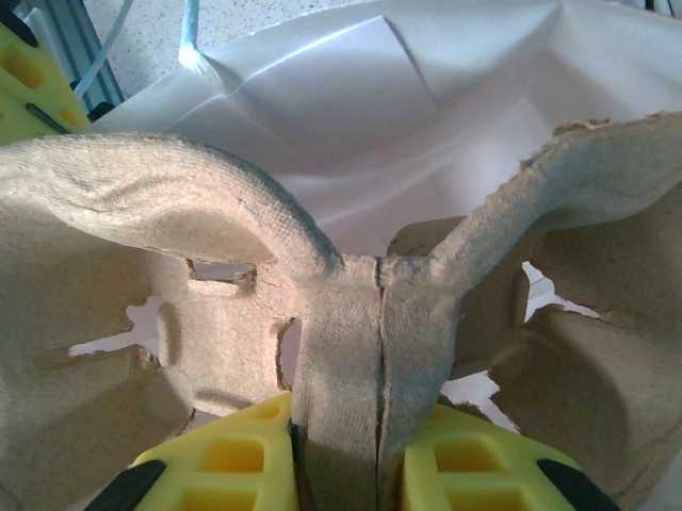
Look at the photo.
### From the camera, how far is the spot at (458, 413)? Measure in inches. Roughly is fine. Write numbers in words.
three inches

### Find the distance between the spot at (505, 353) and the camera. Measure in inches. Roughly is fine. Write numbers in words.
five inches

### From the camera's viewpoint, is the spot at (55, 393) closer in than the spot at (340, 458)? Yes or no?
no

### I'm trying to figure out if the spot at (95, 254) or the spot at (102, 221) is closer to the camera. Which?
the spot at (102, 221)

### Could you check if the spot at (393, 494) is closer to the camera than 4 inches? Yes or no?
yes

